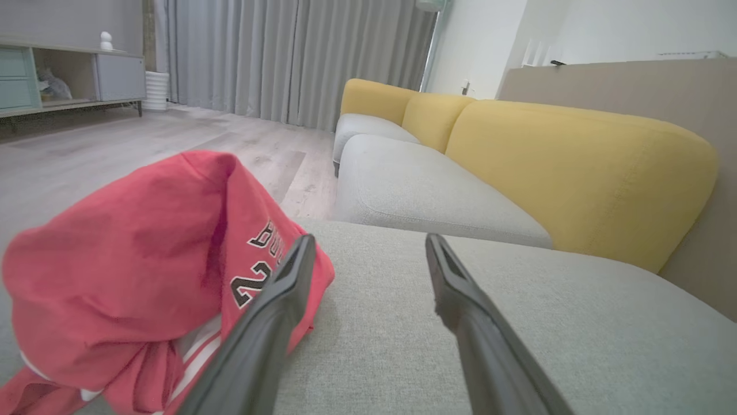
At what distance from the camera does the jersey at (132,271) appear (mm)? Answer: 148 millimeters
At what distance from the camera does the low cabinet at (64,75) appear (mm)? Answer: 1777 millimeters
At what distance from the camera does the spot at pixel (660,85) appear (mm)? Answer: 850 millimeters
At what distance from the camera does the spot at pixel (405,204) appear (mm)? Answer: 701 millimeters
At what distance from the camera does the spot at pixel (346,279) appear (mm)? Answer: 324 millimeters
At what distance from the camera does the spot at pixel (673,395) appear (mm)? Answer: 262 millimeters
